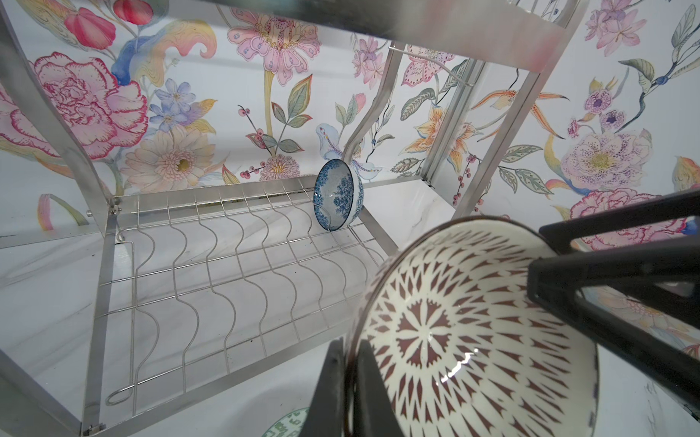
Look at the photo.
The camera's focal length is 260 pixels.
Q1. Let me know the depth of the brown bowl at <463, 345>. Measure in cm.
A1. 14.2

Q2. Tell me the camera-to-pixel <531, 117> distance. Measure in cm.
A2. 56.5

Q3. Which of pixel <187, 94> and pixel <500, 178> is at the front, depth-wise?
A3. pixel <187, 94>

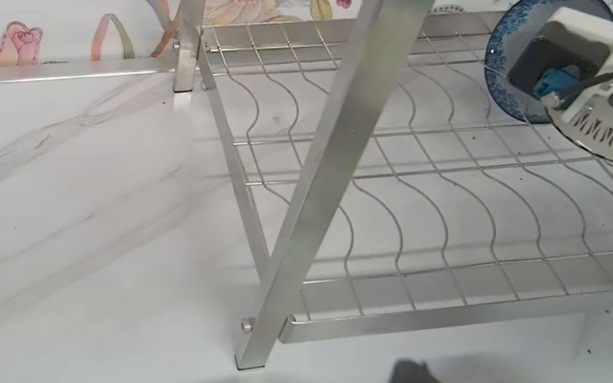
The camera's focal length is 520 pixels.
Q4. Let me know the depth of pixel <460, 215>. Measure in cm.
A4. 53.4

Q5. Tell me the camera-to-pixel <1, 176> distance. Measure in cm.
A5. 41.6

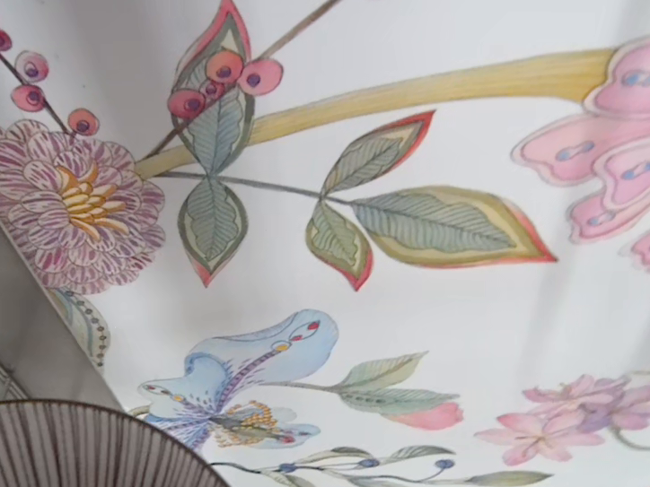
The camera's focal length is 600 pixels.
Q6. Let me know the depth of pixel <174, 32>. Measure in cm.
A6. 18.6

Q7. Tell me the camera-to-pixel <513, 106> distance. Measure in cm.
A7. 21.2

